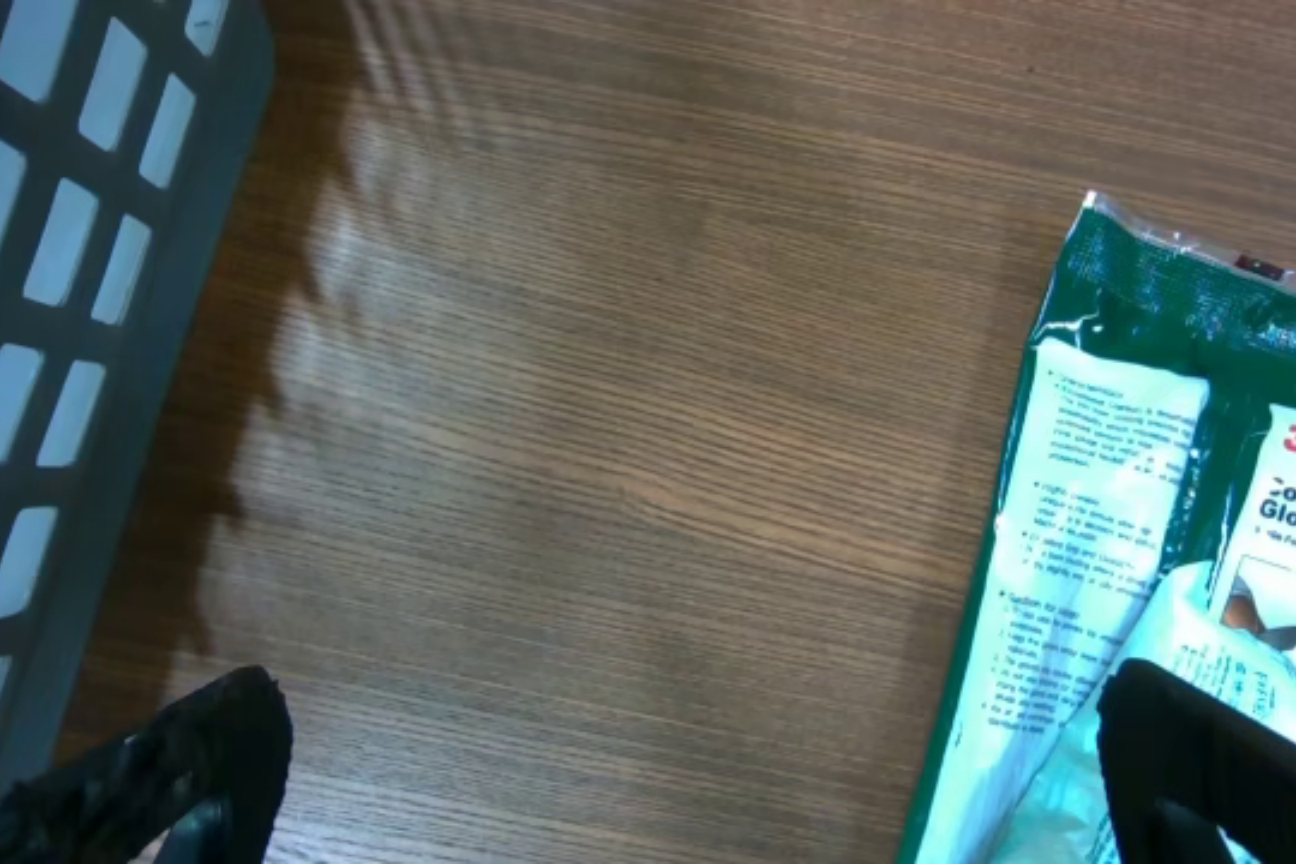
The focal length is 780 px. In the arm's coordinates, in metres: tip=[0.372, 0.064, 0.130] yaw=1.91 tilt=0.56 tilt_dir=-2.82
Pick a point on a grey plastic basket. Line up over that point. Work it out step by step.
Grey plastic basket: pixel (94, 94)
Going straight down, the gripper lands at: (684, 592)
Error right in the image ≈ -0.127 m
Error up in the image ≈ 0.112 m
Image right, in the arm's axes = (cos(yaw), sin(yaw)) = (cos(1.91), sin(1.91)) = (-0.333, 0.943)
Image up, in the arm's axes = (-sin(yaw), cos(yaw)) = (-0.943, -0.333)
Move = error right × image right + error up × image up = -0.127 × (-0.333, 0.943) + 0.112 × (-0.943, -0.333) = (-0.063, -0.157) m
New position = tip + move = (0.372, 0.064) + (-0.063, -0.157) = (0.309, -0.093) m
Length of the move = √((-0.063)² + (-0.157)²) = 0.169 m
Lined up before moving (within 0.02 m)? 0.169 ≥ 0.02, so no
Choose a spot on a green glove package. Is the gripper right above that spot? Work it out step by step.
Green glove package: pixel (1230, 445)
Going straight down, the gripper lands at: (684, 592)
Error right in the image ≈ 0.164 m
Error up in the image ≈ 0.046 m
Image right, in the arm's axes = (cos(yaw), sin(yaw)) = (cos(1.91), sin(1.91)) = (-0.333, 0.943)
Image up, in the arm's axes = (-sin(yaw), cos(yaw)) = (-0.943, -0.333)
Move = error right × image right + error up × image up = 0.164 × (-0.333, 0.943) + 0.046 × (-0.943, -0.333) = (-0.098, 0.139) m
New position = tip + move = (0.372, 0.064) + (-0.098, 0.139) = (0.274, 0.203) m
Length of the move = √((-0.098)² + 0.139²) = 0.170 m
Lined up (within 0.02 m)? 0.170 ≥ 0.02, so no
